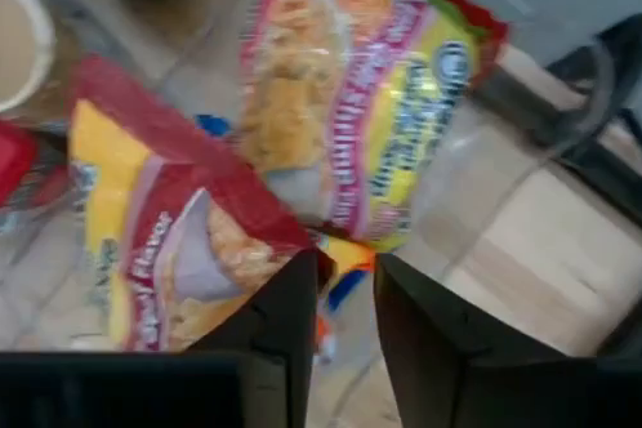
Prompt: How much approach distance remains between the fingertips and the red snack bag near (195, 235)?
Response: Roughly 0.029 m

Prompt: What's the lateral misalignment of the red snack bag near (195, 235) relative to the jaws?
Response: Left 0.048 m

